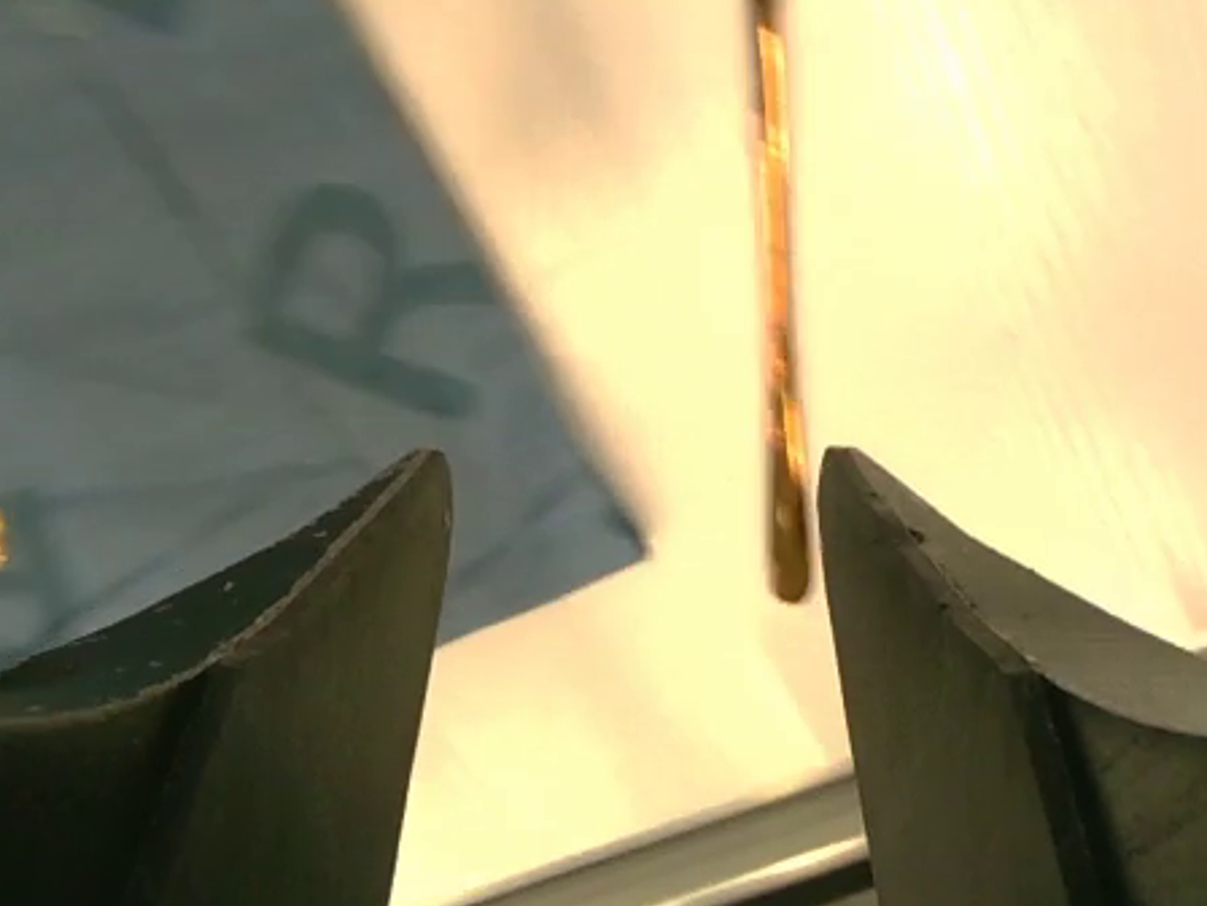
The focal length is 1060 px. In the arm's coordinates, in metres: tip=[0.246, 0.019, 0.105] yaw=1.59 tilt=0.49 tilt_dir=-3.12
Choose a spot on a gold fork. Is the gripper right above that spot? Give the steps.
Gold fork: pixel (771, 208)
Going straight down, the gripper lands at: (636, 261)
Gap right in the image: about 0.028 m
Gap up in the image: about 0.012 m
Image right, in the arm's axes = (cos(yaw), sin(yaw)) = (cos(1.59), sin(1.59)) = (-0.019, 1.000)
Image up, in the arm's axes = (-sin(yaw), cos(yaw)) = (-1.000, -0.019)
Move = gap right * image right + gap up * image up = 0.028 * (-0.019, 1.000) + 0.012 * (-1.000, -0.019) = (-0.013, 0.028) m
Target = tip + move = (0.246, 0.019) + (-0.013, 0.028) = (0.233, 0.047) m
Distance to move = sqrt((-0.013)^2 + 0.028^2) = 0.031 m
Lined up (within 0.02 m)? 0.031 >= 0.02, so no
